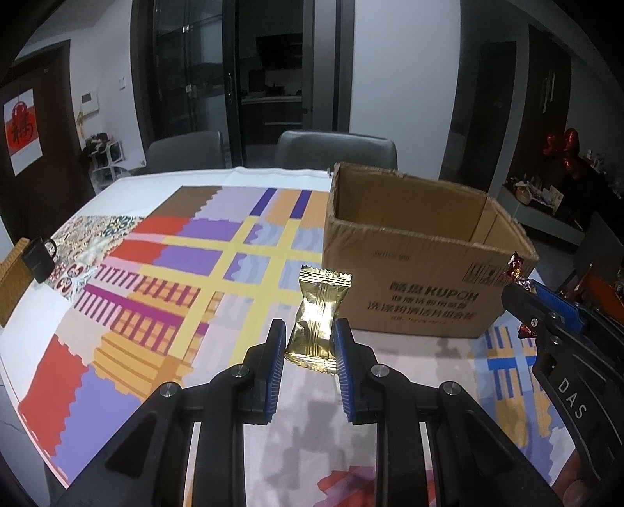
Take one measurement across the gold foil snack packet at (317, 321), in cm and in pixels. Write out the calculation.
Physical span: about 5.5 cm
Endpoints: (309, 369), (326, 269)
Span in pixels = sqrt((326 - 309)^2 + (369 - 269)^2) = 101 px
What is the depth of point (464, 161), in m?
2.669
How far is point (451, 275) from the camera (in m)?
0.196
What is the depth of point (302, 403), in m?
0.220
